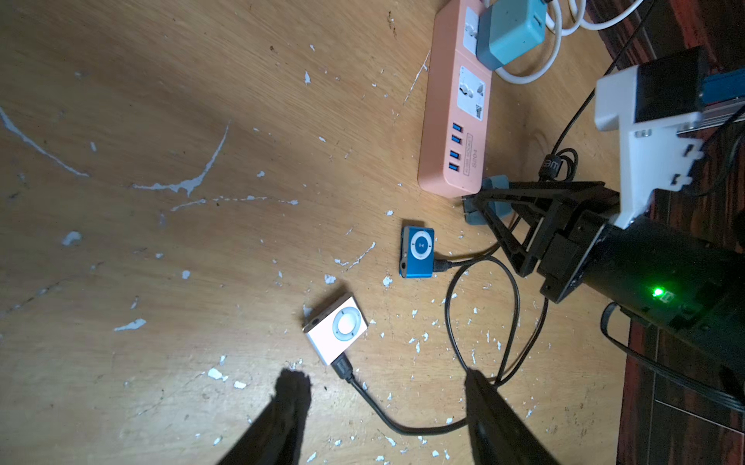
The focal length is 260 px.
How far are the fingers' ends from the black lead @ (401, 429)? Roughly is fine. Tell me briefly. approx 17 cm
For the fingers to point straight at the boxy teal charger @ (511, 33), how much horizontal and vertical travel is needed? Roughly is fine. Tell me briefly. Go 10 cm to the right and 13 cm up.
Distance of the boxy teal charger @ (511, 33) from the lens? Roughly is fine. Tell me briefly. The depth is 20 cm.
